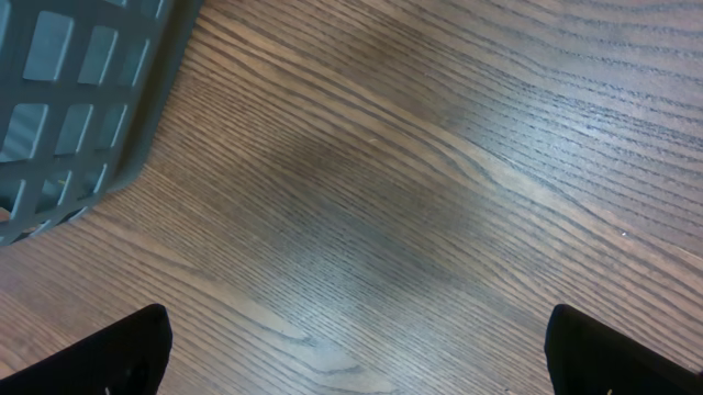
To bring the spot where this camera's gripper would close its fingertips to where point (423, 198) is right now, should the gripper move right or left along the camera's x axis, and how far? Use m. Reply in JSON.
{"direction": "right", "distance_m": 0.042}

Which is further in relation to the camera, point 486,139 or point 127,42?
point 486,139

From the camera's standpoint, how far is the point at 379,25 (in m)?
0.197

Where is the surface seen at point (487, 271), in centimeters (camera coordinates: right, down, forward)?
(7.9, 4.3, 21.0)

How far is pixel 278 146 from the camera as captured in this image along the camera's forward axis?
222 mm

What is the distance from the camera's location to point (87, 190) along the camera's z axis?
0.194 m

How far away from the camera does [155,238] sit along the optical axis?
0.837 ft

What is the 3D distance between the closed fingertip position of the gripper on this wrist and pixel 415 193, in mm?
126

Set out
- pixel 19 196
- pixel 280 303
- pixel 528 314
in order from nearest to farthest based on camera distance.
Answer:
pixel 19 196 < pixel 528 314 < pixel 280 303

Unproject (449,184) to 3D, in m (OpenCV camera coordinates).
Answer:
(0.055, -0.008, 0.205)

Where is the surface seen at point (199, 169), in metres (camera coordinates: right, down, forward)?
(-0.103, -0.019, 0.237)

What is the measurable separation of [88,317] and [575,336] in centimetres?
34.0

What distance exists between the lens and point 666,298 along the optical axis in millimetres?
192

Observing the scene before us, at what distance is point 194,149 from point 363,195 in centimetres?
11.6

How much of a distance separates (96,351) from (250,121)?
0.567 ft

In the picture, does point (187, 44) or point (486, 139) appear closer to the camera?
point (486, 139)

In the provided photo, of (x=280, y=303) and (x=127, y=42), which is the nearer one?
(x=127, y=42)

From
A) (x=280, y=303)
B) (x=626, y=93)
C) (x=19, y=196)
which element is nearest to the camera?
(x=19, y=196)

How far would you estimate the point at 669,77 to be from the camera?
17.4 cm

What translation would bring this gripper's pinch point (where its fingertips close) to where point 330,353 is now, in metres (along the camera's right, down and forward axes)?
(-0.015, 0.072, 0.148)

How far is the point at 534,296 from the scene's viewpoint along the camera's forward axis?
207 mm

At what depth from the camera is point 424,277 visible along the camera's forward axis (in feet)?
0.716

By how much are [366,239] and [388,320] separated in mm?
56

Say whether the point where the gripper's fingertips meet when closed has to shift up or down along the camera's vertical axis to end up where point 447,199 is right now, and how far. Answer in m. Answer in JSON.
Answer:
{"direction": "up", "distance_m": 0.033}

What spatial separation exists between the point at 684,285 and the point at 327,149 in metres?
0.210

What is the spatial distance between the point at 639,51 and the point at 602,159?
0.055 meters

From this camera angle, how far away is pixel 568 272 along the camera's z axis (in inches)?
7.89
